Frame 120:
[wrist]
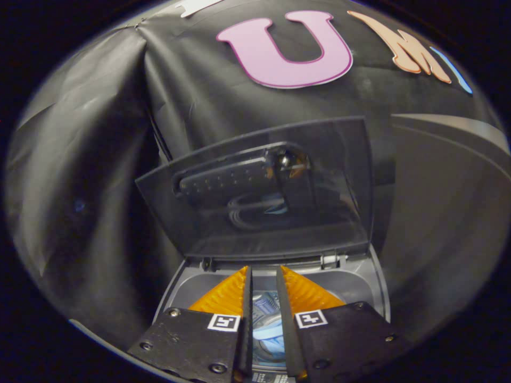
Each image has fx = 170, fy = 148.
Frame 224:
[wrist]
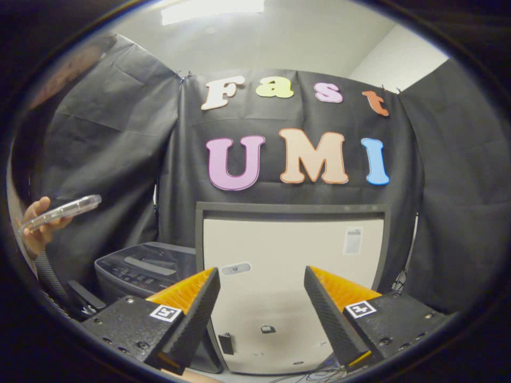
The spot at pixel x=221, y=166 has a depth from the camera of 83.9 cm.
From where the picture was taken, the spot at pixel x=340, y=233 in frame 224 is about 24.8 cm away.
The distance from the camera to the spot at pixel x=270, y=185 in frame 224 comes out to 79.3 cm.
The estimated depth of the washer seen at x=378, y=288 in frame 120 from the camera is 14.9 cm.
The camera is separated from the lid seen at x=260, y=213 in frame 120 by 23.0 cm.
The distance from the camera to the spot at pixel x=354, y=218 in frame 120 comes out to 20.4 cm.
